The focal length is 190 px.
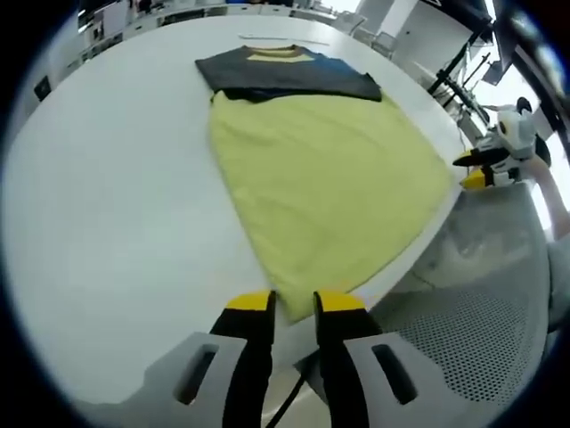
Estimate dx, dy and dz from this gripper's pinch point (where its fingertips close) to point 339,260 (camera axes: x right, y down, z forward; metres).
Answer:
(0.038, -0.012, 0.018)

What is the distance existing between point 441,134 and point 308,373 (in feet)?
1.773

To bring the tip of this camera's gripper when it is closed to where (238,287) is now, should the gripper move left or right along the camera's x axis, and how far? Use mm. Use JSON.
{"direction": "left", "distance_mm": 35}

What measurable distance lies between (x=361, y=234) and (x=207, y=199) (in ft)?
0.429

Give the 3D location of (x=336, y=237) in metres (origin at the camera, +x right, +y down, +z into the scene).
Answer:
(0.034, 0.021, 0.150)

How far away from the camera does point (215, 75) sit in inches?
7.88

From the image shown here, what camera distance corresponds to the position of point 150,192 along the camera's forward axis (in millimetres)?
125

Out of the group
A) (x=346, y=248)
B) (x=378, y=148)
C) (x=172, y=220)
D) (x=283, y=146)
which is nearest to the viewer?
(x=172, y=220)

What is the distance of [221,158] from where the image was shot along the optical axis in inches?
5.96

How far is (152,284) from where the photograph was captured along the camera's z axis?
0.099 meters

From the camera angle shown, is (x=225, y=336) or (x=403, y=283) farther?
(x=403, y=283)

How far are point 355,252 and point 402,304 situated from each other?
0.263 feet

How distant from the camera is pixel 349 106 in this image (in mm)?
245

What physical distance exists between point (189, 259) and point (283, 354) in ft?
0.309

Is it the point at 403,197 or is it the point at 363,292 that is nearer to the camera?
the point at 363,292

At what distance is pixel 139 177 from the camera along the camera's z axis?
0.414ft

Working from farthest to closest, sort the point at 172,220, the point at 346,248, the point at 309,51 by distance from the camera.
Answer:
the point at 309,51, the point at 346,248, the point at 172,220

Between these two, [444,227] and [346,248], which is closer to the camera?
[346,248]

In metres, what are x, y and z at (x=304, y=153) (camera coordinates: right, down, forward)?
(0.010, -0.056, 0.178)

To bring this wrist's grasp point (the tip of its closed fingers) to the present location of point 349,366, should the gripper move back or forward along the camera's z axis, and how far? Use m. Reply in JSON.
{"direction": "back", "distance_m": 0.080}

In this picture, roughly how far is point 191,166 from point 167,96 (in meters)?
0.140

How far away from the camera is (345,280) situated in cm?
13.7

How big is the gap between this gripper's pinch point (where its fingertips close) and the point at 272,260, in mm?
21

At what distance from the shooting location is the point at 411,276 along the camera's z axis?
17.0 centimetres

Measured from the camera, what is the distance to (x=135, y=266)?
10.0cm

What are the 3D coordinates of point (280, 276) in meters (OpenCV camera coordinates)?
(-0.009, 0.046, 0.126)

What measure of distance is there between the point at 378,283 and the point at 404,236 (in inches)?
2.38
